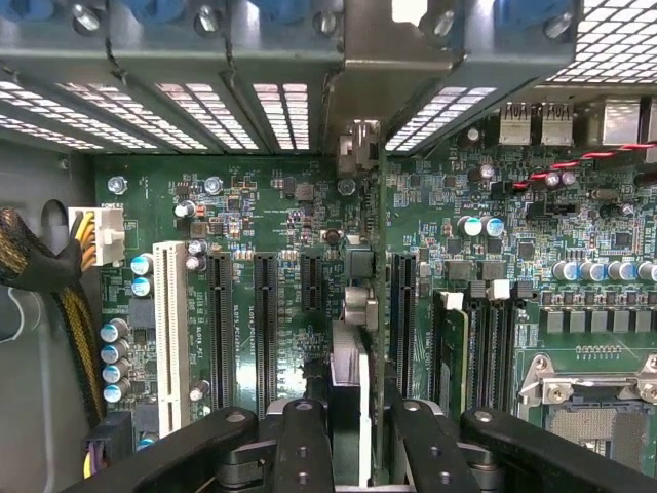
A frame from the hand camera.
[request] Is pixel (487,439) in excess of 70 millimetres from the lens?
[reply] Yes
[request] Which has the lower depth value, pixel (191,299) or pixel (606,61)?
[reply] Pixel (606,61)
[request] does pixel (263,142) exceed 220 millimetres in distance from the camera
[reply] No
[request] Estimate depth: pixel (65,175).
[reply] About 165 millimetres
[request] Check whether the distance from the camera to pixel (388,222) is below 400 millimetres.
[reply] Yes
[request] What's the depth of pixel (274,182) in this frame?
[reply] About 178 millimetres
